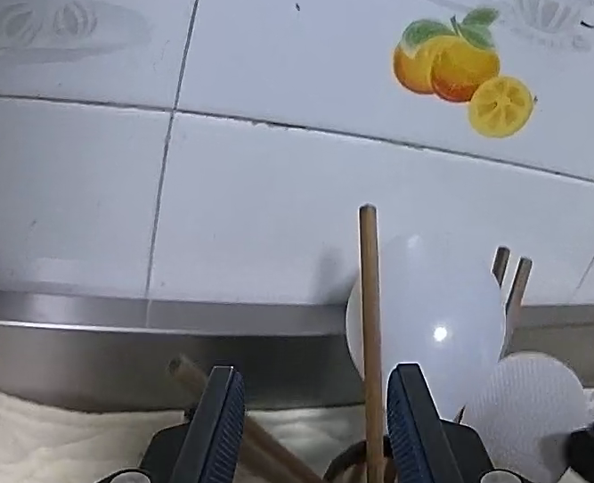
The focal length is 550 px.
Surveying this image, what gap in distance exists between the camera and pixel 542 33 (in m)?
0.268

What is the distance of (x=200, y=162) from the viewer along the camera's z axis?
26.1cm

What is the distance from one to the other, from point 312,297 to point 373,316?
3.52 inches

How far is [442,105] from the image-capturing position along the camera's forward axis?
0.912ft

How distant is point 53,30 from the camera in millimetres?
206

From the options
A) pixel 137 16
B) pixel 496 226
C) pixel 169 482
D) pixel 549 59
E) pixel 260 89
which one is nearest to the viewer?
pixel 169 482

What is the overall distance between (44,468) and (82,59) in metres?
0.236

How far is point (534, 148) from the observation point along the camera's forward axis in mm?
312

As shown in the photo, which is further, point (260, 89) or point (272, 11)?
point (260, 89)

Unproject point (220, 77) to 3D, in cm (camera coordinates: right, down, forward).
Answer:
(-3.5, -7.4, 24.0)

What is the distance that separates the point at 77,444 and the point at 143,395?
0.053 m

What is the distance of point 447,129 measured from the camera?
288mm

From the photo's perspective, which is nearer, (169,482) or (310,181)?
(169,482)

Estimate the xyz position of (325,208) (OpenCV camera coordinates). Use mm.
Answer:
(15, -18, 296)

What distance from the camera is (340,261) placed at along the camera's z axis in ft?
1.047

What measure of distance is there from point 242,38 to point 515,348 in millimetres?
291

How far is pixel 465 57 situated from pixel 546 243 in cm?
16.6

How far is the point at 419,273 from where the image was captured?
26.8 cm

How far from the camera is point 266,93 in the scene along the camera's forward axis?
0.822 feet

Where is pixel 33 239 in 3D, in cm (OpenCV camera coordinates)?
(-13.5, -0.1, 25.8)

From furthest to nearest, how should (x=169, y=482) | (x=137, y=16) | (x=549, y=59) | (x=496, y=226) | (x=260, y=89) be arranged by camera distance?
(x=496, y=226) → (x=549, y=59) → (x=260, y=89) → (x=137, y=16) → (x=169, y=482)

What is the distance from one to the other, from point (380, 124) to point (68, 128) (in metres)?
0.154

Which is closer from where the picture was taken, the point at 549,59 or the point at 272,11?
the point at 272,11
